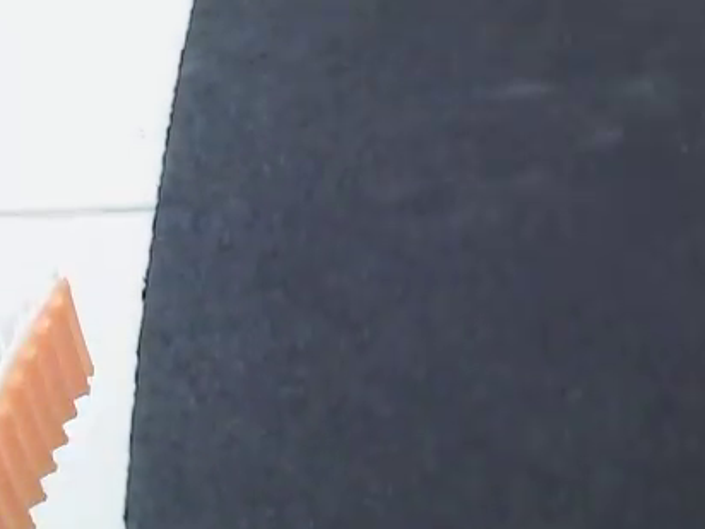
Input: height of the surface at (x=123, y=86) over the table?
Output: 0.0 centimeters.
